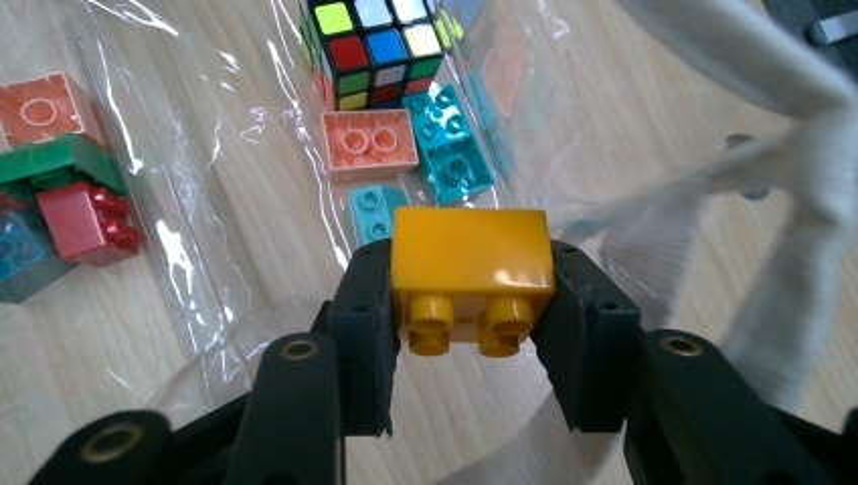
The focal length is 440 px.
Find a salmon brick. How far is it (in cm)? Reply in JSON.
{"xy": [369, 144], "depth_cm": 22.8}
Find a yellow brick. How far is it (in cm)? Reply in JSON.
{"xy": [470, 265], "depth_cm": 8.3}
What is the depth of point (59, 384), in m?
0.205
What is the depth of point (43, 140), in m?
0.195
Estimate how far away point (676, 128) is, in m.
0.304
